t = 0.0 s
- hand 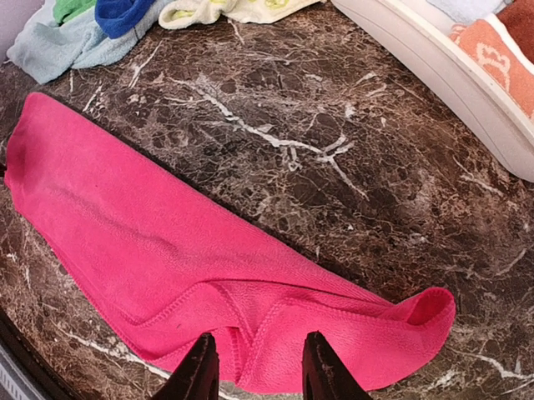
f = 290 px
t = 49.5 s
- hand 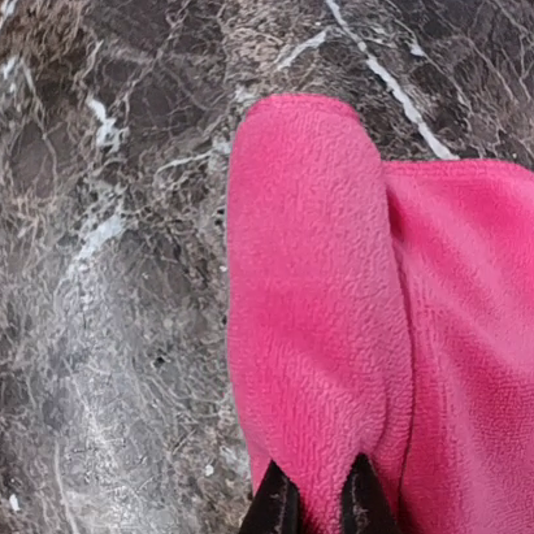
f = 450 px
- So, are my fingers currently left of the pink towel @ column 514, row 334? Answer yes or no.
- yes
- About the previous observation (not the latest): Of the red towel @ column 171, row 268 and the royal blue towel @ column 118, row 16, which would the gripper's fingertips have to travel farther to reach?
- the royal blue towel
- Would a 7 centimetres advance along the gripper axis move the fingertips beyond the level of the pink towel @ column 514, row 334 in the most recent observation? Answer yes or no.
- yes
